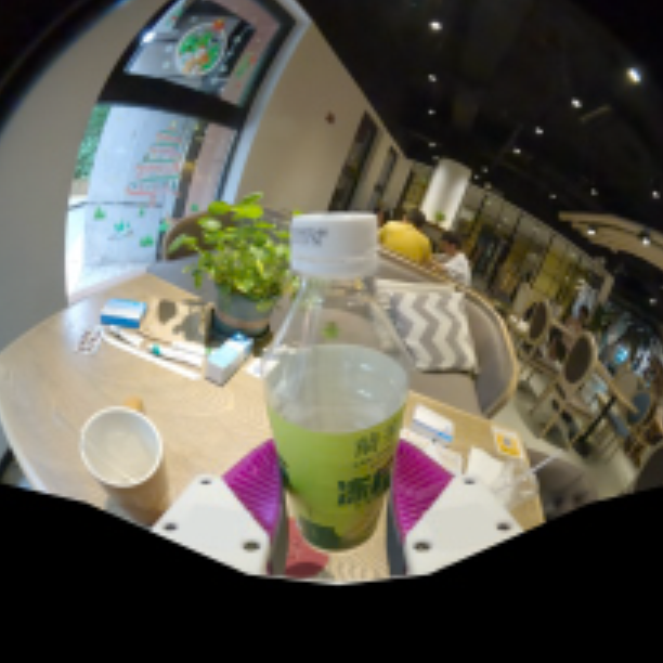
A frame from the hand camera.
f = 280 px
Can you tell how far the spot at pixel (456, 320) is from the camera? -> about 4.1 ft
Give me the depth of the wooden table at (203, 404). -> about 1.4 ft
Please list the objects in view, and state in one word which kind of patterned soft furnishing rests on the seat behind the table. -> Cushion
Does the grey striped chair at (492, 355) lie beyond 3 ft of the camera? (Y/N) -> Y
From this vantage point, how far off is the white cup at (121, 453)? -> about 0.7 ft
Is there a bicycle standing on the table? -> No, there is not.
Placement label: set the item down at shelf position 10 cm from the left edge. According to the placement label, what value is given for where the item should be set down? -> The label gives a value of 10 cm.
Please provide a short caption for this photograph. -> Gripper holding a bottle in a café-like room
